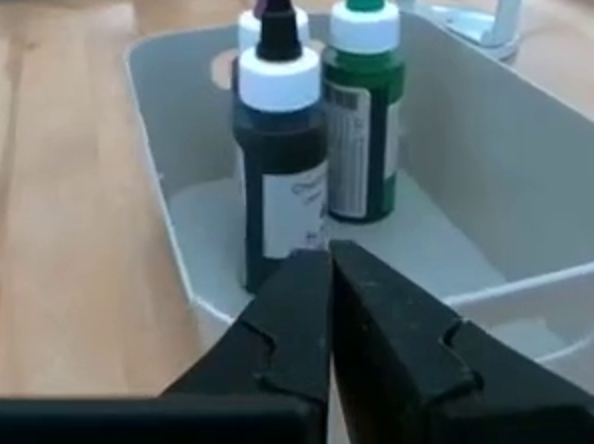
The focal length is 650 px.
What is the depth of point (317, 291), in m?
0.08
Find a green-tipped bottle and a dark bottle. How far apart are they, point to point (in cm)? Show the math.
Green-tipped bottle: pixel (363, 53), depth ~ 25.2 cm
Dark bottle: pixel (283, 139), depth ~ 21.6 cm
Gap in the image plane ~ 4.7 cm
Depth gap = 25.2 - 21.6 = 3.6 cm
Distance = sqrt(gap in the image plane**2 + depth gap**2) = sqrt(4.7**2 + 3.6**2) = 5.9 cm
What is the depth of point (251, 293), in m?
0.26
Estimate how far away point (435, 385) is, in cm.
6.1
